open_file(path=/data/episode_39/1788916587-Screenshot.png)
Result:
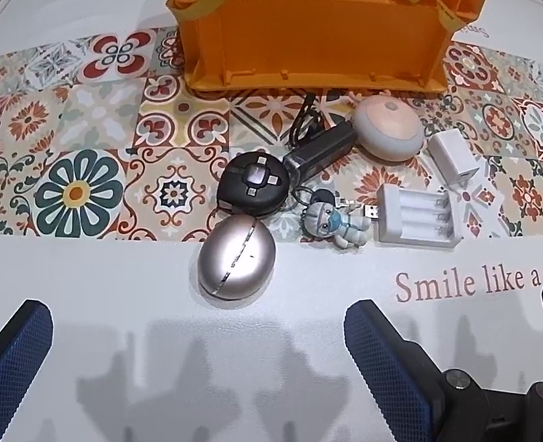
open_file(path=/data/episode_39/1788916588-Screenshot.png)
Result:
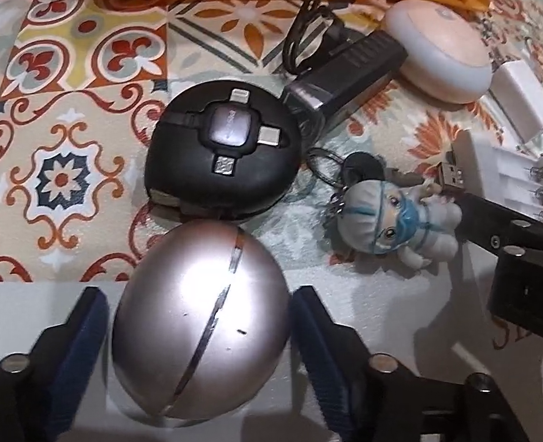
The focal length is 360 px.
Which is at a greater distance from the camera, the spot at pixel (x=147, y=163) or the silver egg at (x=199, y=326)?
spot at pixel (x=147, y=163)
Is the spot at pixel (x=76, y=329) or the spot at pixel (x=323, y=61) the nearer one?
spot at pixel (x=76, y=329)
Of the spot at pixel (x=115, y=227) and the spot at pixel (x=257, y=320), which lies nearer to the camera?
spot at pixel (x=257, y=320)
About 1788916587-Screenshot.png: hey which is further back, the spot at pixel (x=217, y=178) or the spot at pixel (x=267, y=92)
spot at pixel (x=267, y=92)
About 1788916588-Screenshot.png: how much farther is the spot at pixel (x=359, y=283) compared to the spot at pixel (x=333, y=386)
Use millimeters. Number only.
55
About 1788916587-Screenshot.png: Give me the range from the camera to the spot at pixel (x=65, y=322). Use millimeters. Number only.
244
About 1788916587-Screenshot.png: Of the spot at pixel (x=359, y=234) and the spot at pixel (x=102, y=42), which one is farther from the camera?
spot at pixel (x=102, y=42)
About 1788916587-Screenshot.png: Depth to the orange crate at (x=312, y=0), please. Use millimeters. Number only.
255
